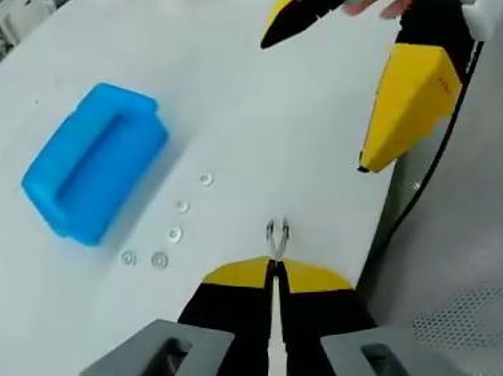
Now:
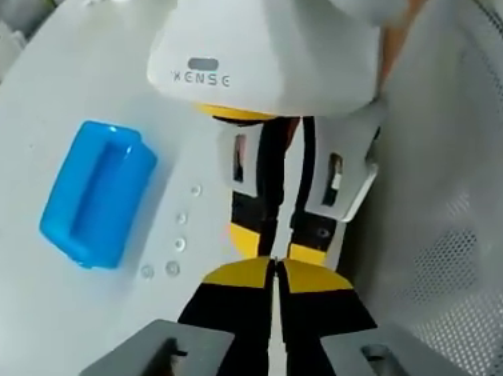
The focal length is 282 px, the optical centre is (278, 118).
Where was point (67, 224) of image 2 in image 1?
[53, 187]
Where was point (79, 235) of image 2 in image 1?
[63, 201]
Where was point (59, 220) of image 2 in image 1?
[45, 180]
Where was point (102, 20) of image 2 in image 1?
out of view
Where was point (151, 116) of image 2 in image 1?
[172, 94]
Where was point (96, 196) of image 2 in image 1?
[93, 165]
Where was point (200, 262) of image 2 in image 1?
[195, 258]
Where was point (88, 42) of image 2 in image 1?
[120, 15]
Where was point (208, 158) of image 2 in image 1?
[227, 146]
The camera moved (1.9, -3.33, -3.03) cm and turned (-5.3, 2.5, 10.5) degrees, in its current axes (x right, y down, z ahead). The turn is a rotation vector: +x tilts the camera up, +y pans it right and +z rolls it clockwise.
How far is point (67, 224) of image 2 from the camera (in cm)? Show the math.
Match in image 1: (53, 187)
Lens distortion: too large to triangulate
Estimated depth ≈ 28.7 cm
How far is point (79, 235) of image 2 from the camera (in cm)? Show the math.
Match in image 1: (63, 201)
Lens distortion: too large to triangulate
Estimated depth ≈ 28.7 cm
